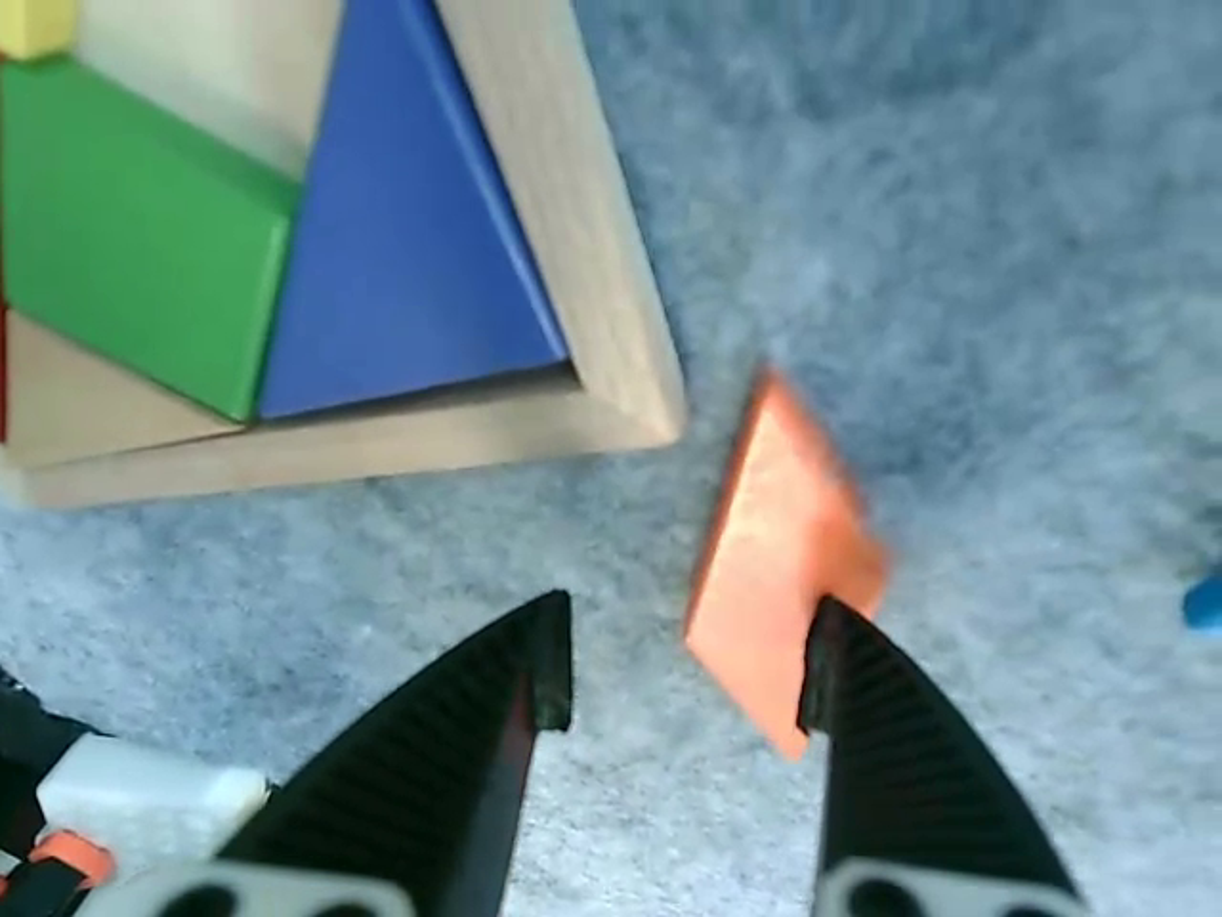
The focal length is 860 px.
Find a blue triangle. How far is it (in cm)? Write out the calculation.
Position in the image: (411, 232)
Endpoints: (338, 38), (414, 393)
Span in pixels = √((414 − 338)² + (393 − 38)²) = 363 px
Physical span ≈ 4.1 cm
Depth = focal length × physical span / span in pixels = 860 × 4.1 / 363 = 9.7 cm
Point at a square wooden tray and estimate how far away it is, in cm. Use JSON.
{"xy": [573, 232], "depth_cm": 9.4}
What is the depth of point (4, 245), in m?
0.110
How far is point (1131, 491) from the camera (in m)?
0.107
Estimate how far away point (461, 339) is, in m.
0.105
